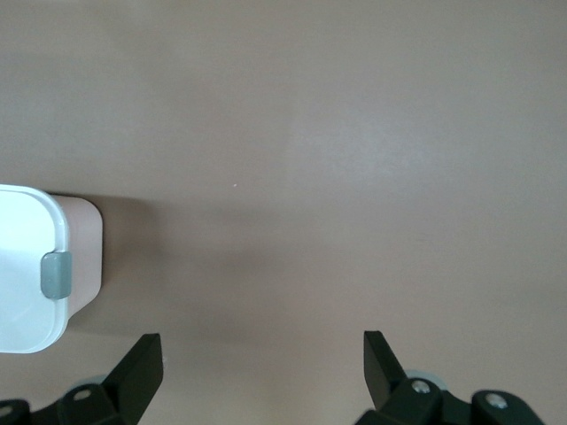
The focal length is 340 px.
- depth of the spot at (21, 329)
Tell me briefly.
- 481 millimeters.
- Distance of the box at (27, 266) from the lens? Tell me briefly.
- I'd estimate 469 millimeters.
- Seen from the camera, which is farther off, the spot at (58, 321) or the spot at (407, 206)? Tell me briefly.
- Probably the spot at (407, 206).
- Along the viewing direction, how far away is the spot at (79, 61)? Tell me briefly.
- 589 millimeters.
- What is the distance between the camera and the spot at (196, 356)? Tell me briefly.
- 641 millimeters.
- Camera distance of the spot at (79, 313)? Tell me briefly.
- 643 millimeters.
- how far away is the spot at (196, 356) from the box at (27, 266)
Tell me briefly.
- Roughly 322 millimeters in a straight line.
